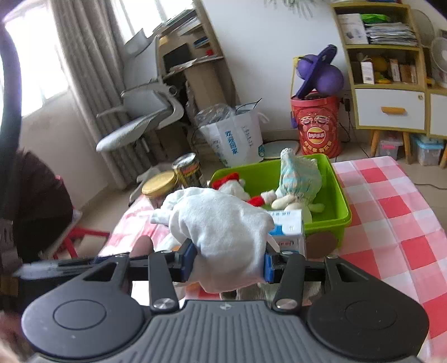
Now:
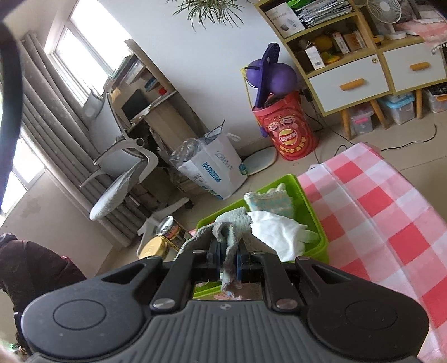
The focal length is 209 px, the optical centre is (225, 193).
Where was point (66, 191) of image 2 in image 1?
[81, 116]
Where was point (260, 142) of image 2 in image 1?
[286, 132]
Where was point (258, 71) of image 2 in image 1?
[310, 64]
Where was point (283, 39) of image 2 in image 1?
[345, 44]
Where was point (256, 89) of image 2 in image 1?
[302, 81]
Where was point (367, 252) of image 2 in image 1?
[379, 246]
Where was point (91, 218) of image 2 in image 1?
[97, 149]
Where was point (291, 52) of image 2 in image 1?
[348, 59]
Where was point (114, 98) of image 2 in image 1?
[160, 44]
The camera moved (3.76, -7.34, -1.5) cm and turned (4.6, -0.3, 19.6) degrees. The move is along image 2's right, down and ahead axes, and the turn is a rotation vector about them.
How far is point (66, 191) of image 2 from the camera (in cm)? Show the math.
Same point in image 1: (81, 116)
Lens distortion: too large to triangulate
Estimated depth ≈ 131.8 cm
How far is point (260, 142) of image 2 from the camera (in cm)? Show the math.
Same point in image 1: (286, 132)
Lens distortion: small
Without the rotation = (286, 132) rotated by (-4.6, 0.3, -19.6) degrees = (265, 133)
Disparity in y = 133 − 142 = -9 px, too small to triangulate
Estimated depth ≈ 139.8 cm
